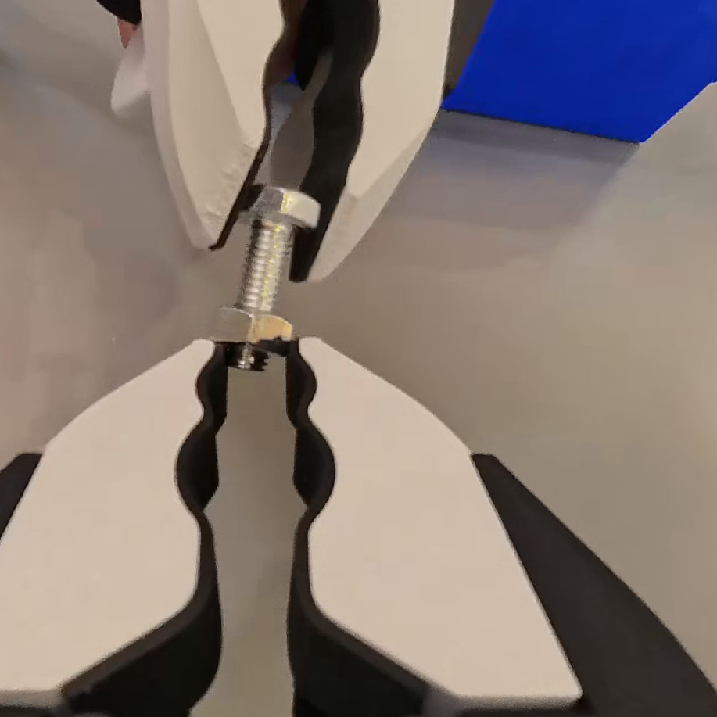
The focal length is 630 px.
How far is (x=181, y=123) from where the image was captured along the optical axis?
4.68 inches

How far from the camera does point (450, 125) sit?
40.3cm

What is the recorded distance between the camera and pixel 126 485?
8.3 centimetres

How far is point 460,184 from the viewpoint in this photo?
1.230ft

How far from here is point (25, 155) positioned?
272 mm

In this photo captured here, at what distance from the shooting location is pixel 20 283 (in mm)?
237

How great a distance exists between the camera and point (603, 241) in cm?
39.4

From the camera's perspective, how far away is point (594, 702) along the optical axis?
6.5 centimetres

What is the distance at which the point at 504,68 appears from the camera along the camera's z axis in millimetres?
385
